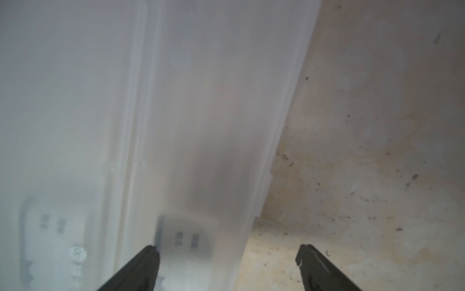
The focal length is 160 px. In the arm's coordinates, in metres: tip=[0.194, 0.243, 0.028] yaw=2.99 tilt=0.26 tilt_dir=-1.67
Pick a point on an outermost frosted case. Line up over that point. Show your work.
Outermost frosted case: pixel (146, 92)
Where the gripper would land: (231, 226)
Error right in the image ≈ -0.050 m
Error up in the image ≈ 0.081 m
Image right, in the arm's axes = (cos(yaw), sin(yaw)) = (cos(2.99), sin(2.99)) = (-0.989, 0.151)
Image up, in the arm's axes = (-sin(yaw), cos(yaw)) = (-0.151, -0.989)
Move = error right × image right + error up × image up = -0.050 × (-0.989, 0.151) + 0.081 × (-0.151, -0.989) = (0.037, -0.088) m
Goal = tip + move = (0.194, 0.243) + (0.037, -0.088) = (0.231, 0.155) m
Length of the move = √(0.037² + (-0.088)²) = 0.095 m
Already lined up (within 0.02 m)? 0.095 ≥ 0.02, so no
